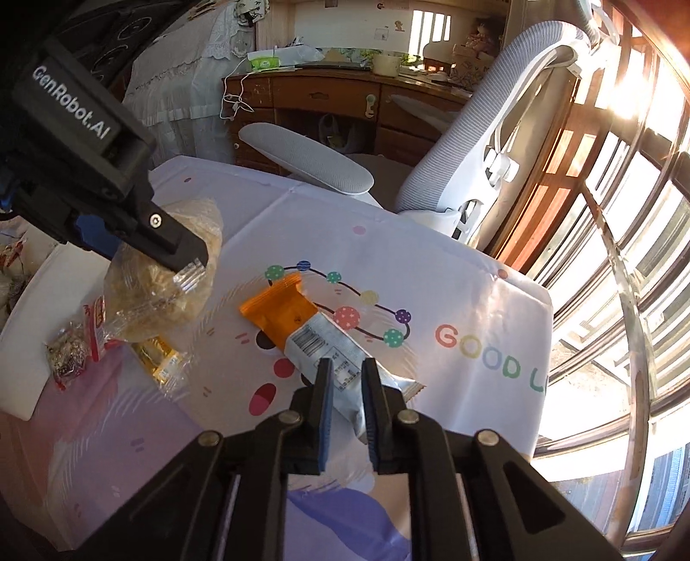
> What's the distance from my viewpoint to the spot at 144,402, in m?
about 0.147 metres
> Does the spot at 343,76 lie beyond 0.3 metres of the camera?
yep
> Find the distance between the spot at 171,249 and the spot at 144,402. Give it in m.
about 0.145 metres
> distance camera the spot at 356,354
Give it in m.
about 0.156 metres
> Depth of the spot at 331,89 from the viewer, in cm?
about 73.4 centimetres
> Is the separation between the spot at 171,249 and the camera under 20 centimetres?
yep
